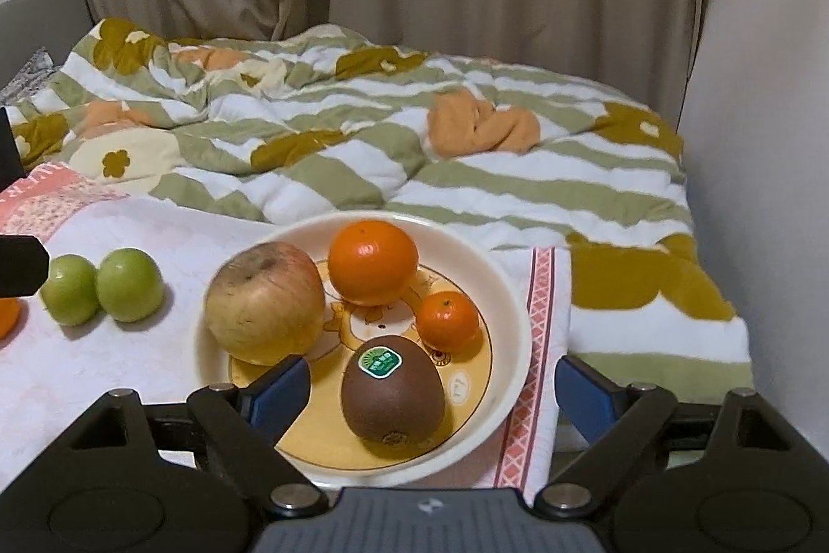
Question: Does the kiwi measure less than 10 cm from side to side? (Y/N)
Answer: Y

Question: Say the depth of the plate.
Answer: 26.6 cm

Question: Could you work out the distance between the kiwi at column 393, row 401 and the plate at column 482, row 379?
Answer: 7.1 cm

